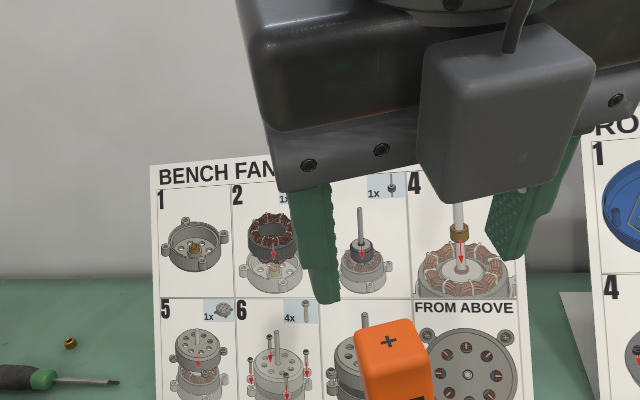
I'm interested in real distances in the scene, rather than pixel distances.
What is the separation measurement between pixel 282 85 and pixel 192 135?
0.62 m

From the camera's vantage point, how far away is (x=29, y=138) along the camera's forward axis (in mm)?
768

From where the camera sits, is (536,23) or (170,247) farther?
(170,247)

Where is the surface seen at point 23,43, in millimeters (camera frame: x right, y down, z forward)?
(-435, -229, 686)

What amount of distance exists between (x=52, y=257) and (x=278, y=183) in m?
0.92

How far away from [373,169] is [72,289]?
89.1 centimetres

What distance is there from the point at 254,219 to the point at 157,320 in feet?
0.58

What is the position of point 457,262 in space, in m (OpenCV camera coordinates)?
(0.138, 0.063, 0.469)

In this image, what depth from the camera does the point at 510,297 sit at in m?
0.45

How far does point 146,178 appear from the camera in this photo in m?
0.75

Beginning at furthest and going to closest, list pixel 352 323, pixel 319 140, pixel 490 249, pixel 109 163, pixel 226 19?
pixel 109 163, pixel 226 19, pixel 352 323, pixel 490 249, pixel 319 140

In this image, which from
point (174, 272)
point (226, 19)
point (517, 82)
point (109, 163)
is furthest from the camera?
point (109, 163)

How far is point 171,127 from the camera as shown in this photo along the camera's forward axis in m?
0.70

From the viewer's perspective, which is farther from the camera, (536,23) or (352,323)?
(352,323)

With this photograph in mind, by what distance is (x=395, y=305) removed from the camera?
486 mm

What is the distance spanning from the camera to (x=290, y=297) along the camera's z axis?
0.52 m

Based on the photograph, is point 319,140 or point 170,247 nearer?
point 319,140

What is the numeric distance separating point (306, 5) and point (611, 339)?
488 mm

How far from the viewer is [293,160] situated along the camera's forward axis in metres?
0.13

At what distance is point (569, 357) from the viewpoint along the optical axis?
532mm

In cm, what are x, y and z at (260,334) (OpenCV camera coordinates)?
(-6.7, 15.2, 52.8)

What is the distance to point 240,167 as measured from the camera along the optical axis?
542mm

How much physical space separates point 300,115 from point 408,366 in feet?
0.69
